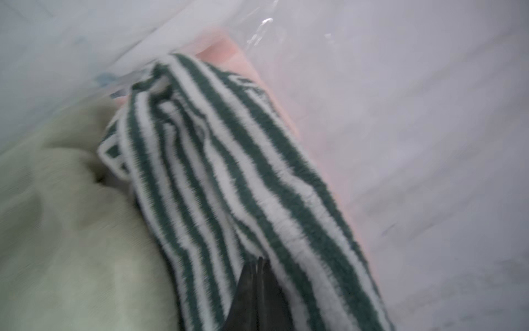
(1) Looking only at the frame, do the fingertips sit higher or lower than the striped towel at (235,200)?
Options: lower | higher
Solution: lower
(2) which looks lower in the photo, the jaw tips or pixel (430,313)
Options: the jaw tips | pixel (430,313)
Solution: pixel (430,313)
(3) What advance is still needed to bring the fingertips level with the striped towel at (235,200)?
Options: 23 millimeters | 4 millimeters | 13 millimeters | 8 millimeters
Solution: 23 millimeters
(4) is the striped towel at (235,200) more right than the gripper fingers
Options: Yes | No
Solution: No
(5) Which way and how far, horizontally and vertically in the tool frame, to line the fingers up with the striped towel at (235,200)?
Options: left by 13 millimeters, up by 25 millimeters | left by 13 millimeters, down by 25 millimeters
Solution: left by 13 millimeters, up by 25 millimeters
